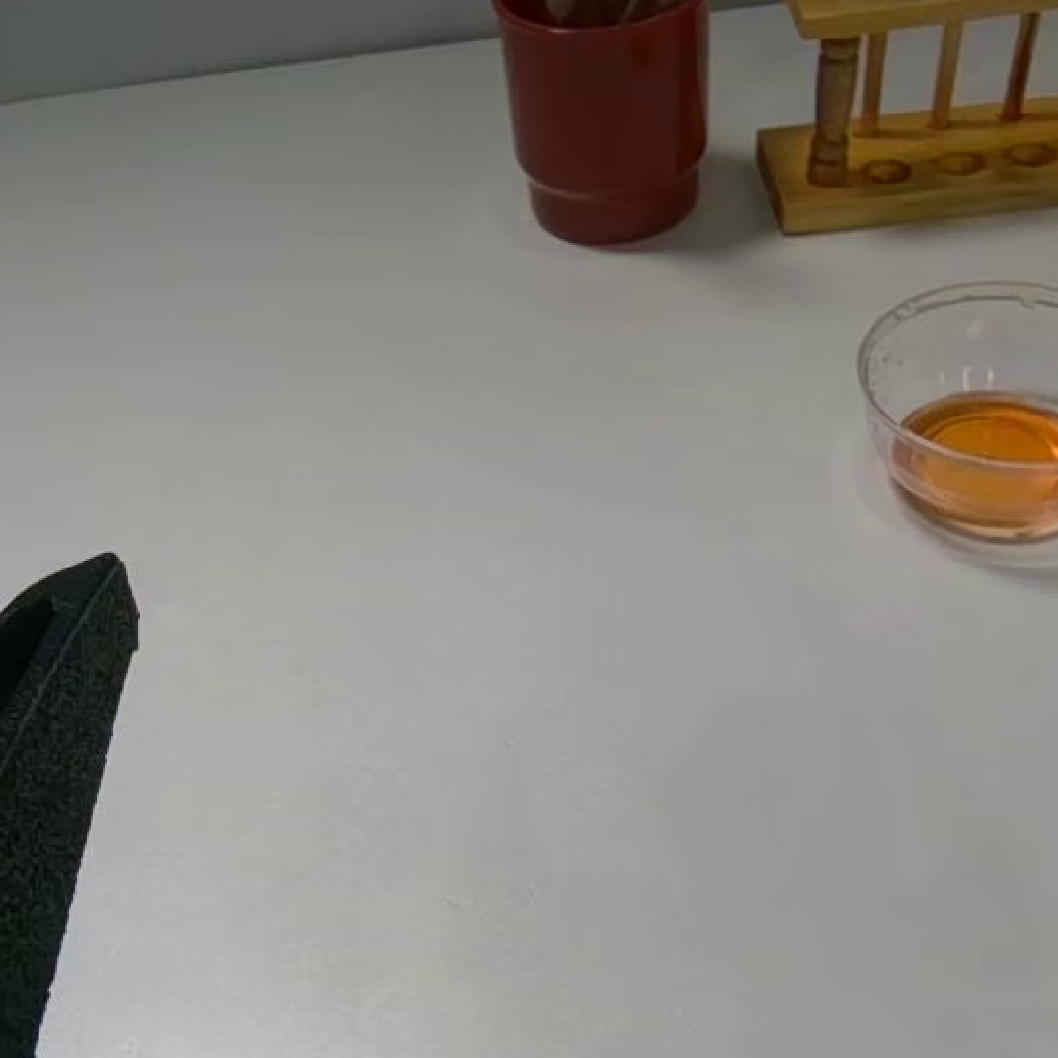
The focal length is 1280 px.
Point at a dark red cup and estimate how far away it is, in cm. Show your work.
Location: (603, 75)
Opposite edges: (509, 100), (702, 109)
Size in the image = √((702 − 509)² + (109 − 100)²) = 193 px
Actual size ≈ 7.4 cm
Depth = focal length × actual size / size in the image = 1280 × 7.4 / 193 = 49.1 cm
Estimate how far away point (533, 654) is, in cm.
36.9
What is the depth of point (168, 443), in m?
0.452
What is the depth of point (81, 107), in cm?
64.7
